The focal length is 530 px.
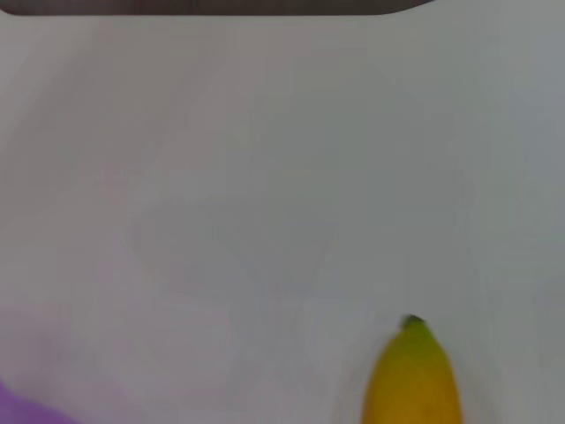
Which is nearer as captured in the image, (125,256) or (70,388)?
(70,388)

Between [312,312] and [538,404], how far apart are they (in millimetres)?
97

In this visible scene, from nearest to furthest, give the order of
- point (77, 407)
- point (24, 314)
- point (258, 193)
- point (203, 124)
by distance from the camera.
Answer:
point (77, 407) < point (24, 314) < point (258, 193) < point (203, 124)

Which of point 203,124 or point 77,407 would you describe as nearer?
point 77,407

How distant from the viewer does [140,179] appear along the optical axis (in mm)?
312

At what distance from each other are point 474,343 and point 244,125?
18.3cm

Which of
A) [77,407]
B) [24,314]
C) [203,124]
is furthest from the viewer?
[203,124]

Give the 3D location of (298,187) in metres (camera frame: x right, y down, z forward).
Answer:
(0.006, -0.014, 0.293)

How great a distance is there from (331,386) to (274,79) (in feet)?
0.688

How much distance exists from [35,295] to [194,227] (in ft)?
0.275

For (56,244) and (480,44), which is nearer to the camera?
(56,244)

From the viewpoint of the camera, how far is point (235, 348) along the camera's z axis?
237 mm

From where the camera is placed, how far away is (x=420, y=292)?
0.802 feet

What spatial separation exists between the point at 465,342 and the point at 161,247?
0.154 meters

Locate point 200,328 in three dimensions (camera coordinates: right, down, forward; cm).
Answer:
(-4.0, 5.3, 24.5)

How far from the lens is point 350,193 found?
11.26 inches

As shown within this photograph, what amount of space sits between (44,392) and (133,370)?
3.9 cm

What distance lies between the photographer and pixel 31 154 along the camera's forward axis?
0.338 m

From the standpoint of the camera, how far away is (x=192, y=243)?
10.91 inches

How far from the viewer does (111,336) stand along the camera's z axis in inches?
9.74

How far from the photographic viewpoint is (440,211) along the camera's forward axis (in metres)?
0.271

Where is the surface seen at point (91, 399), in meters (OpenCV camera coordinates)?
(-0.084, 0.079, 0.229)

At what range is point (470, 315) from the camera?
0.235m
